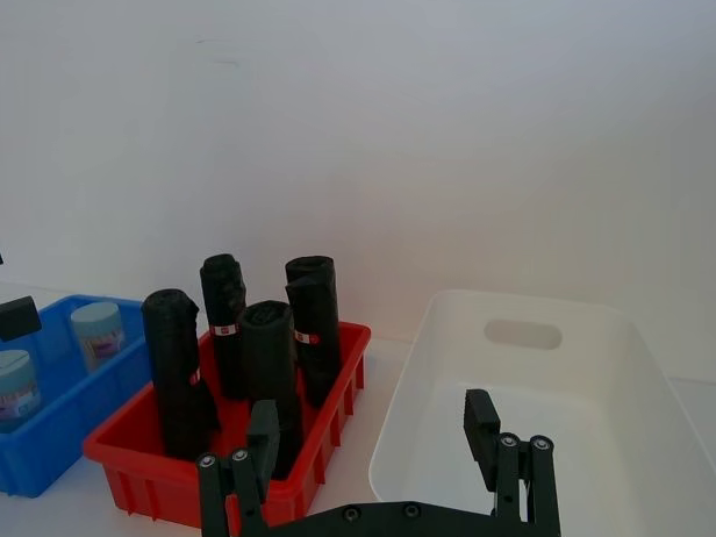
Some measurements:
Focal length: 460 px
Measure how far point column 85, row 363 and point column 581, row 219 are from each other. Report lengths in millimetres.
Best guess: 584 mm.
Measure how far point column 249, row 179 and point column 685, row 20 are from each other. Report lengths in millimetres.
Best guess: 489 mm.
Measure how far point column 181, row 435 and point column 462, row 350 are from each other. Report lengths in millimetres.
Best guess: 295 mm.
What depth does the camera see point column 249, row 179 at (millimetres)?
About 596 mm from the camera.
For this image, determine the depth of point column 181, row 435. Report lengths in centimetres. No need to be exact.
Around 40 cm.
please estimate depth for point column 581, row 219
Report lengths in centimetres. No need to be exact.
Point column 581, row 219 sits about 50 cm away.
